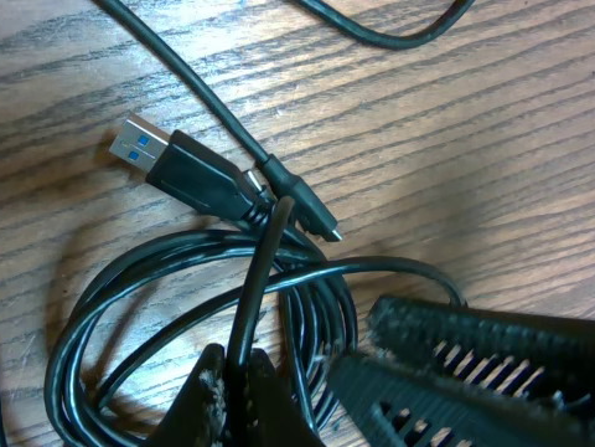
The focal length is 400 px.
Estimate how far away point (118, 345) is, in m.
0.139
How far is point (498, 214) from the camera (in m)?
0.187
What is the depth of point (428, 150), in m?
0.165
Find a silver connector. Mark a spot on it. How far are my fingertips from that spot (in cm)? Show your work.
Where the fingertips would meet: at (237, 366), depth ≈ 9.5 cm
Silver connector: at (139, 143), depth ≈ 11.3 cm
Forward = object depth - fingertip depth = 11.3 - 9.5 = 1.8 cm
Right of the fingertips ≈ -2.8 cm
Down from the fingertips ≈ -5.6 cm
Distance = √(forward² + right² + down²) = √(1.8² + (-2.8)² + (-5.6)²) = 6.5 cm
